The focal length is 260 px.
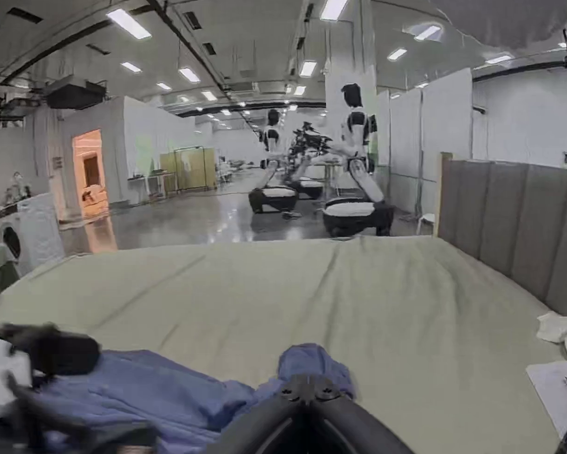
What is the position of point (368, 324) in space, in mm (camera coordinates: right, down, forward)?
(171, 193, 485)

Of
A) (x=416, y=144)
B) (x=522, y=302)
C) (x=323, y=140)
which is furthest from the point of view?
(x=416, y=144)

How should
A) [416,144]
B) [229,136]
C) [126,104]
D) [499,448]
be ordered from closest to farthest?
1. [499,448]
2. [416,144]
3. [126,104]
4. [229,136]

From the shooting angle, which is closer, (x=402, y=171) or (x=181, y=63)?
(x=402, y=171)

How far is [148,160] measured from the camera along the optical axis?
274.94 inches

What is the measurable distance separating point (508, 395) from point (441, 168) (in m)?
0.972

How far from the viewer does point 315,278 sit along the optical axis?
0.713 metres

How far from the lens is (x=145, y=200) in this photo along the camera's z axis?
675.1 cm

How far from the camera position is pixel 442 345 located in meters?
0.387

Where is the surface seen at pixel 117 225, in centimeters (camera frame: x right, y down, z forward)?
(-322.5, -13.6, 452.0)

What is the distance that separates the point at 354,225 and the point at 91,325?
2.261m

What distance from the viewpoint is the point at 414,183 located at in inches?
125.48

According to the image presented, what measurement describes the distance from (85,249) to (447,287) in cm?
413.6

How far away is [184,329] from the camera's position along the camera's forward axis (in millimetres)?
503

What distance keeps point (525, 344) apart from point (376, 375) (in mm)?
328

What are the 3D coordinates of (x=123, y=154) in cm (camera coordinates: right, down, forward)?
(-423.0, -200.9, 609.8)

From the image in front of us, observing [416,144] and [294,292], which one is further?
[416,144]

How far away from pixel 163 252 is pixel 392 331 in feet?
2.997

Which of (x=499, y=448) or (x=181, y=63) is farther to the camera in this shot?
(x=181, y=63)

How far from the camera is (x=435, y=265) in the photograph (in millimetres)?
728

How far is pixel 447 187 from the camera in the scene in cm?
94.4

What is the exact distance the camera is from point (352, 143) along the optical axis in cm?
233.6

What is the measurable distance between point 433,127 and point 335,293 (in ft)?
9.523
